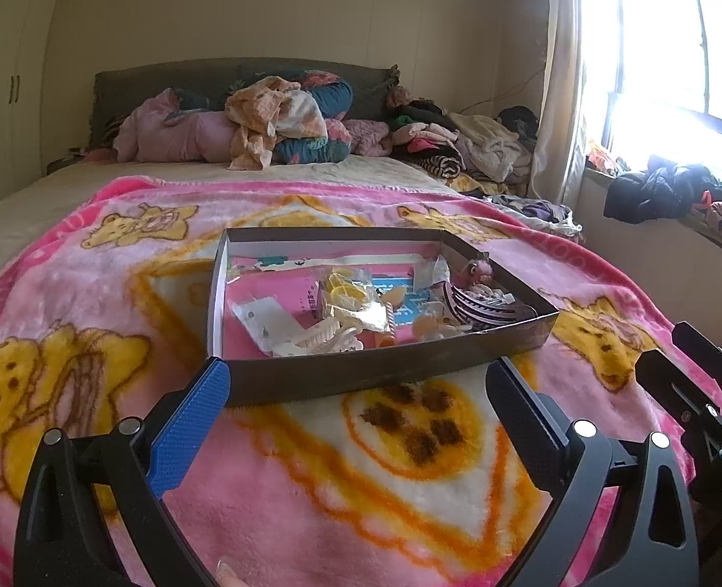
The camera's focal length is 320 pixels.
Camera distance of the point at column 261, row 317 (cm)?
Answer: 24.8 cm.
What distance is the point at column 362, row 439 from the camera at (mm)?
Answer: It's 177 mm away.
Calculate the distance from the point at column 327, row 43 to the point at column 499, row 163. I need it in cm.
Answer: That's roughly 145.6 cm.
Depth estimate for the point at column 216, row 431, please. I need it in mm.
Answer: 164 mm from the camera.
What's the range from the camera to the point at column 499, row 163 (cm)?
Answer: Estimated at 156.1 cm.
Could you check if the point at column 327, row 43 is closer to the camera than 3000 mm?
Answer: yes
